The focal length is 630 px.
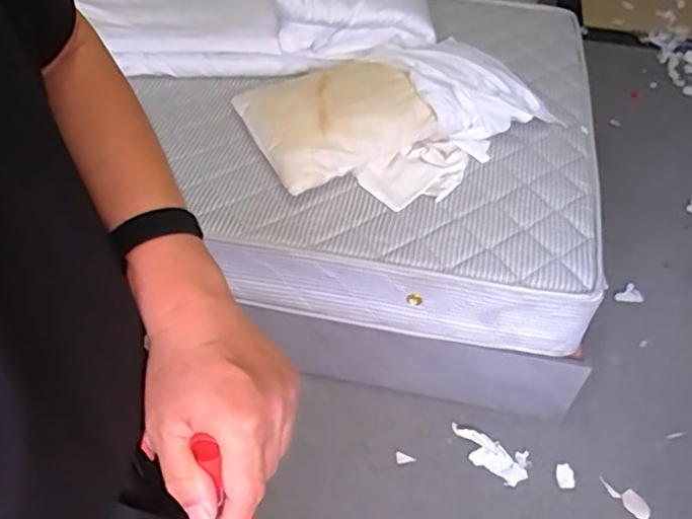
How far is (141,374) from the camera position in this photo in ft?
1.33

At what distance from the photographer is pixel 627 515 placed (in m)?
1.40

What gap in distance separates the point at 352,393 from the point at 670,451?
0.78 meters

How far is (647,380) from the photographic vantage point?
5.408ft

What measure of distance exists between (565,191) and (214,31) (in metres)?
1.06

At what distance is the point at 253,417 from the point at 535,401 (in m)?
1.31

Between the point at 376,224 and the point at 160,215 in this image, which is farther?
the point at 376,224

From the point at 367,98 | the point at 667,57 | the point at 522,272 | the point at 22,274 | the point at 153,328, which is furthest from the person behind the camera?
the point at 667,57

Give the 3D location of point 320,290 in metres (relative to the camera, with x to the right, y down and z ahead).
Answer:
(-0.056, 0.068, 1.385)

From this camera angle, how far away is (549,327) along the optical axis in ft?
4.37

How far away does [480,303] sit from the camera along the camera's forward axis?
1320 mm

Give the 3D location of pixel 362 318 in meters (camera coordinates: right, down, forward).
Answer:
(0.037, 0.134, 1.417)

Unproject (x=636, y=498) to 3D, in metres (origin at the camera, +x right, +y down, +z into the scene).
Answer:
(0.659, 0.541, 1.422)

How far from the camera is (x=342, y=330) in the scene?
4.754 ft

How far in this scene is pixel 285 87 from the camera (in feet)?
5.24

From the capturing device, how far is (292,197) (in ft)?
4.64

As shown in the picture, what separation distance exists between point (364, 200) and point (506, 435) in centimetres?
65.9

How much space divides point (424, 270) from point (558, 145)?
572mm

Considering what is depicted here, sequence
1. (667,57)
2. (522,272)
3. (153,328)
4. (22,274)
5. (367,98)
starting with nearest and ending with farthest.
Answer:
(22,274) < (153,328) < (522,272) < (367,98) < (667,57)

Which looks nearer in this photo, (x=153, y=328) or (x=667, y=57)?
(x=153, y=328)

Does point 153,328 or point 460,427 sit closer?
point 153,328

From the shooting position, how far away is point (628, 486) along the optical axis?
1450mm

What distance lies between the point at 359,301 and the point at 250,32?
2.866 feet
